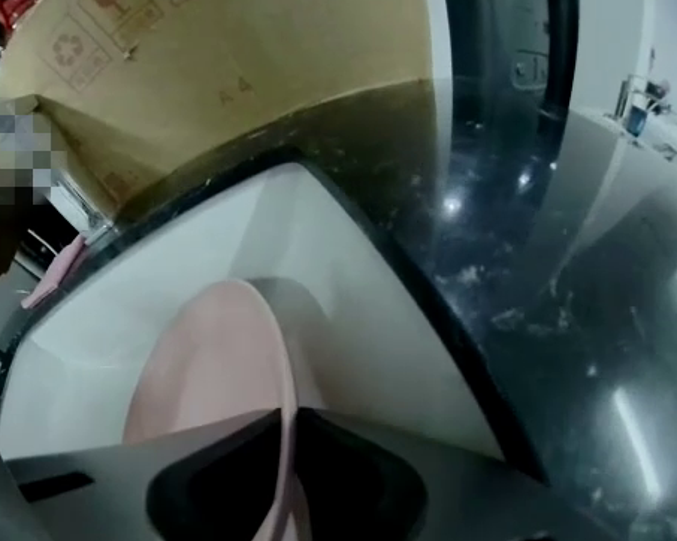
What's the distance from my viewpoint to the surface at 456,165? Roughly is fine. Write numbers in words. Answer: ten centimetres
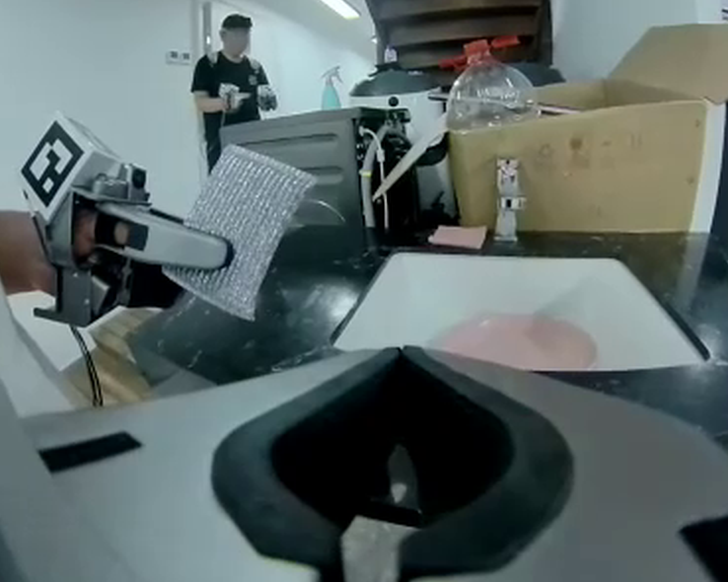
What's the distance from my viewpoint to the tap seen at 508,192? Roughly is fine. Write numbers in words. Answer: forty-nine centimetres
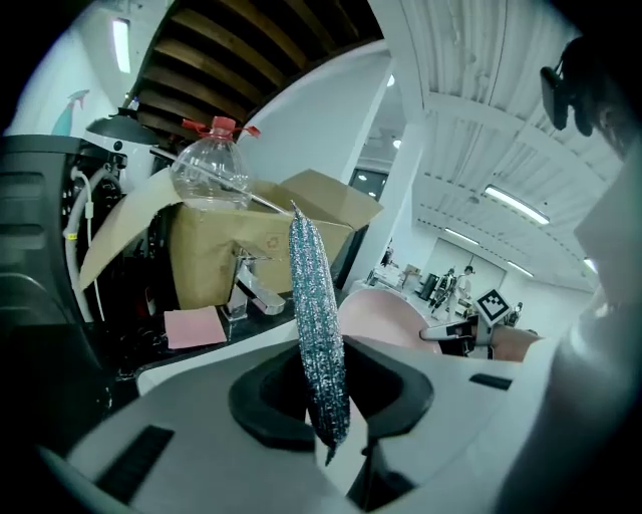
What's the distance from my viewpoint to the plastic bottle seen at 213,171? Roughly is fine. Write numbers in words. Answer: twenty-nine centimetres
